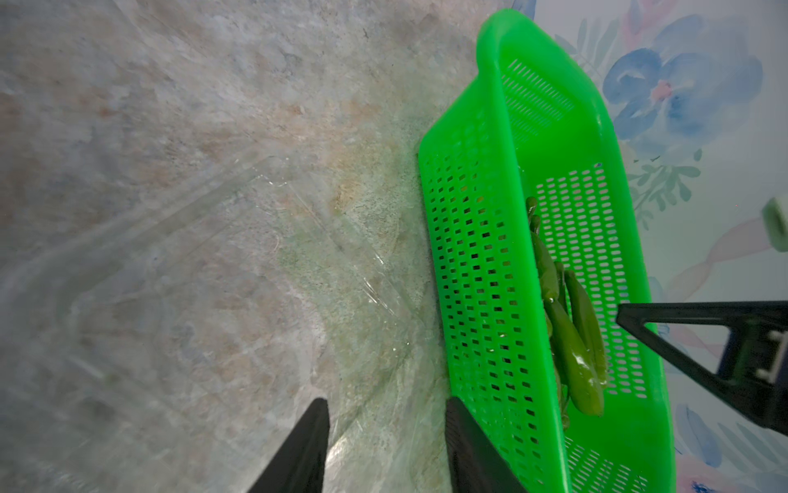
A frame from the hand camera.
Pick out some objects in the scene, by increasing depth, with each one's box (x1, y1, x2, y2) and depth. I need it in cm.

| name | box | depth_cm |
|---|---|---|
| green pepper | [544, 302, 604, 416] | 21.6 |
| green pepper | [531, 232, 558, 301] | 23.9 |
| green pepper | [564, 270, 608, 385] | 24.2 |
| green plastic basket | [419, 10, 675, 493] | 29.2 |

